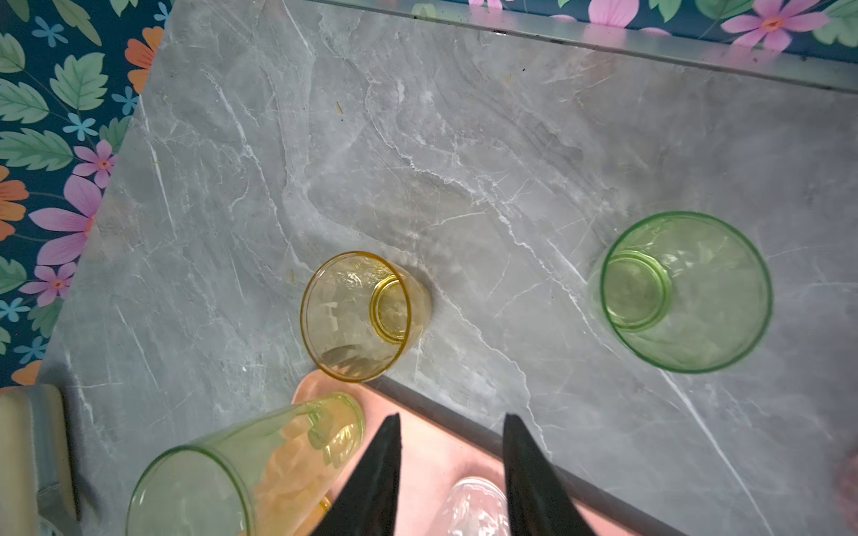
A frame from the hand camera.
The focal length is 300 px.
What's the distance from the claw tips to the tray seen at (439, 458)?
[a] 783 mm
[b] 1506 mm
[c] 408 mm
[d] 212 mm
Answer:
d
